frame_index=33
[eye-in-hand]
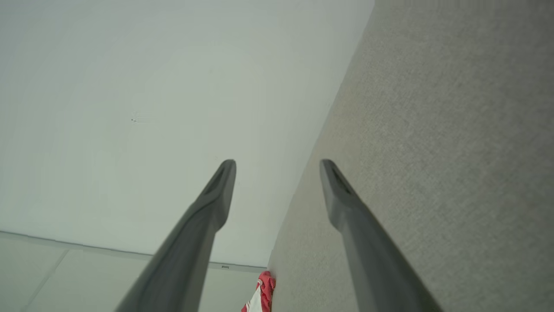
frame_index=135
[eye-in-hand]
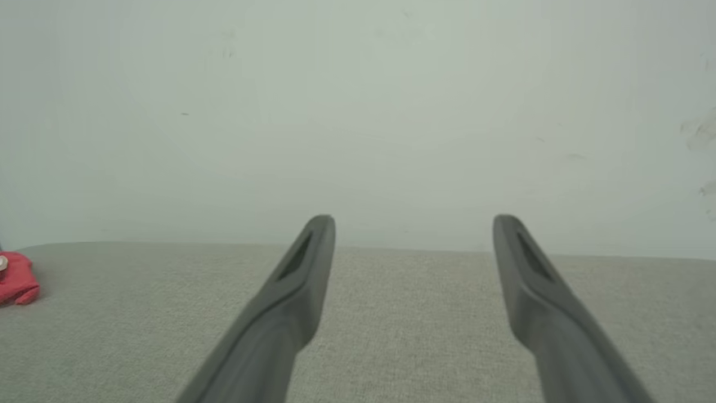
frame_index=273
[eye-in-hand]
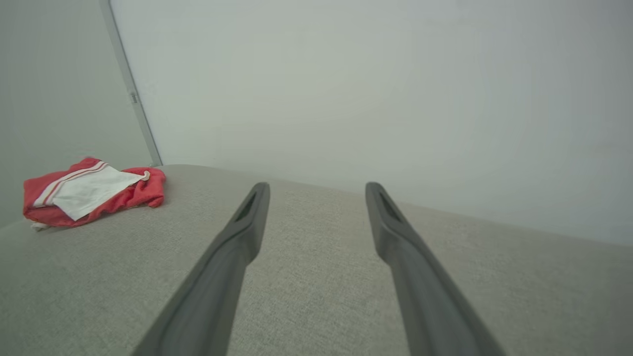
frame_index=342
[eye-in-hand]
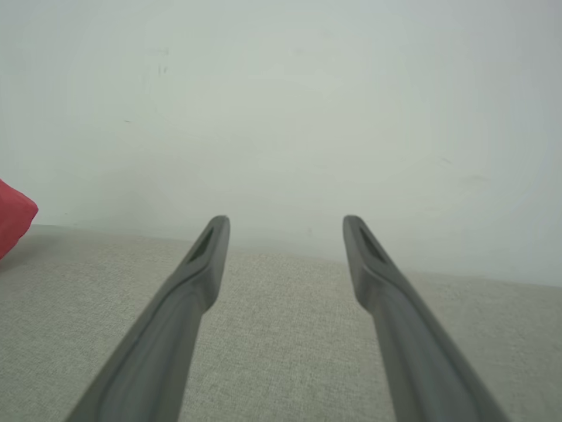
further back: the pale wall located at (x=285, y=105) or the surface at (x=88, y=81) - The surface at (x=88, y=81)
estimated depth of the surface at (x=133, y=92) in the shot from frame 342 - 56 cm
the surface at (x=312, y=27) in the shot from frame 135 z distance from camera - 63 cm
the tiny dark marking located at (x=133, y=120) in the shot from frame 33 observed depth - 67 cm
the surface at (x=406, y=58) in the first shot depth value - 21 cm
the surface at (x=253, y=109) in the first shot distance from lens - 64 cm
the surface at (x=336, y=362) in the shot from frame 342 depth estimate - 22 cm
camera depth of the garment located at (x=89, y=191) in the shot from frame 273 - 37 cm
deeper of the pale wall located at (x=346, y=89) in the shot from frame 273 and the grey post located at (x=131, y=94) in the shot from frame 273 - The grey post
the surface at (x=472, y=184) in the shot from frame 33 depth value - 13 cm
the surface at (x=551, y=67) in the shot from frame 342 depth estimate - 37 cm
